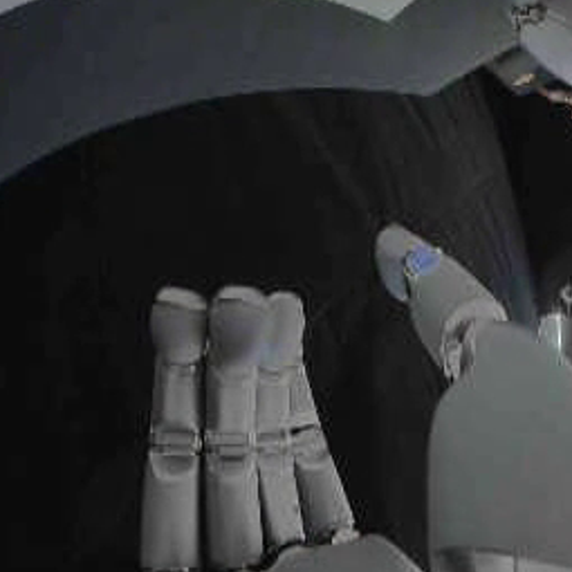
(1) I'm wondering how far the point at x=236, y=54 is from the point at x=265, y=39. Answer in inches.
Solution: 1.2 inches or so.
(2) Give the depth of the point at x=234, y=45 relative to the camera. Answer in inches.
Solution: 10.7 inches.
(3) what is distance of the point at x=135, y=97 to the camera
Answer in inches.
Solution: It's roughly 10.1 inches from the lens.
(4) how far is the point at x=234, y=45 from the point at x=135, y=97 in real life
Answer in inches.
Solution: Looks like 3.8 inches.
